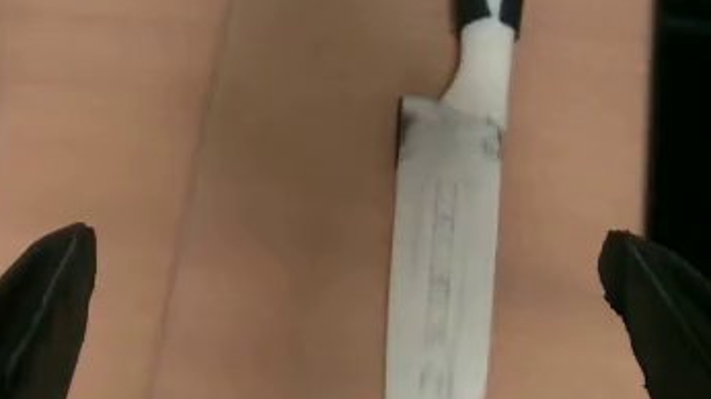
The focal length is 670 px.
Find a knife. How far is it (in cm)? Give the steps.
Position in the image: (451, 130)
Edges: (397, 187), (497, 197)
Apparent span = √((497 - 397)² + (197 - 187)²) = 100 px
True span ≈ 4.5 cm
Depth = focal length · true span / apparent span = 670 · 4.5 / 100 = 30.1 cm
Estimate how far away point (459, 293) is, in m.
0.293
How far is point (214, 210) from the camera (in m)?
0.318
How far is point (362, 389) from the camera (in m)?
0.297
